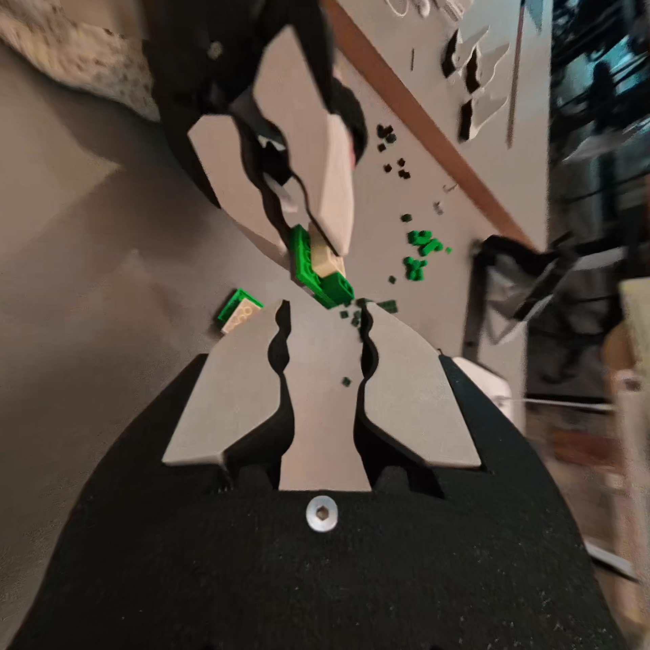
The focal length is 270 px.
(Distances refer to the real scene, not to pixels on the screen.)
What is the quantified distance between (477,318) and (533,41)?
0.811 m

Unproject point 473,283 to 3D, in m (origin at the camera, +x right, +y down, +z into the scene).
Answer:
(0.240, -0.066, 0.441)

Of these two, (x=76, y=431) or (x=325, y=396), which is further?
(x=325, y=396)

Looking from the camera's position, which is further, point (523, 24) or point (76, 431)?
point (523, 24)

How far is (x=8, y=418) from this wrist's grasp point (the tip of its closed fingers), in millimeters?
190

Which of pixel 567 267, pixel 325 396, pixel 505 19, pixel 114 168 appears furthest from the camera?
pixel 505 19

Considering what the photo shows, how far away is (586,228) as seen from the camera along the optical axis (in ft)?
10.596

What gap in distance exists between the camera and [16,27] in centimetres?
16.8

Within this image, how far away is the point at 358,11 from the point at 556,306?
2.704 metres

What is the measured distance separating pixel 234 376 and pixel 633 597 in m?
4.040

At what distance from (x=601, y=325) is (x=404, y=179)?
88.38 inches

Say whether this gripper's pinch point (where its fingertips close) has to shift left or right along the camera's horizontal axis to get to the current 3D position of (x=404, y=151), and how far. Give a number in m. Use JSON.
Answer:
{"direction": "right", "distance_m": 0.113}

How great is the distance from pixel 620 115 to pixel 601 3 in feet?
4.665

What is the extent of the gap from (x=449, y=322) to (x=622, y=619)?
144.98 inches

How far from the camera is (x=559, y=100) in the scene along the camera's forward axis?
3109 millimetres

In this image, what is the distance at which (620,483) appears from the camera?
2506 mm

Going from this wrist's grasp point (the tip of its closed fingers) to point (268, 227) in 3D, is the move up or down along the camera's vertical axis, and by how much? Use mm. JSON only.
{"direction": "up", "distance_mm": 37}

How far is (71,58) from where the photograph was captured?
0.174 m

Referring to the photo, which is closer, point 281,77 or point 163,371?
point 281,77

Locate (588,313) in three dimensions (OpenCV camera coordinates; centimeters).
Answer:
(256.2, -11.4, 265.1)

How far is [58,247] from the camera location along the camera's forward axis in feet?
0.573

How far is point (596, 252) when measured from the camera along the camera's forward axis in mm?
1792

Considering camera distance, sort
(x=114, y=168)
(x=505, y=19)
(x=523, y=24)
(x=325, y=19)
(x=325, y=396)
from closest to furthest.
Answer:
(x=325, y=19) → (x=114, y=168) → (x=325, y=396) → (x=505, y=19) → (x=523, y=24)

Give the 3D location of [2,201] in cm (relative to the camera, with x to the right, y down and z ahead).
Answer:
(-19.3, -7.4, 16.3)

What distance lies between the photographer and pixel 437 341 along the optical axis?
0.373 meters

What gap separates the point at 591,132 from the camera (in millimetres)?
3252

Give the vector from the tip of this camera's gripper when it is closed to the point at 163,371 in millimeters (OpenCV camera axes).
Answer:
(-117, 43, 54)
